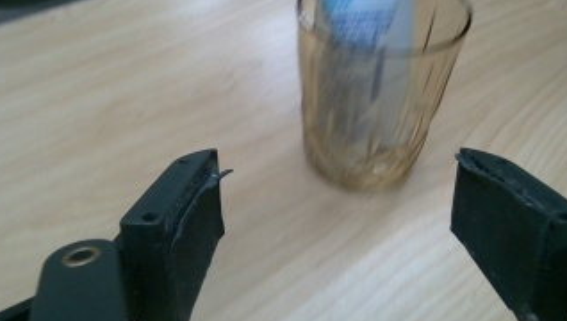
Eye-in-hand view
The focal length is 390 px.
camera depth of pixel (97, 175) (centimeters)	23.9
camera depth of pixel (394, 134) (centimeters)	19.6
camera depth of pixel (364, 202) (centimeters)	22.1
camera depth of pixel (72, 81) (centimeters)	29.6
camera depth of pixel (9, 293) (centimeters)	19.5
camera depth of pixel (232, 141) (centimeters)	25.4
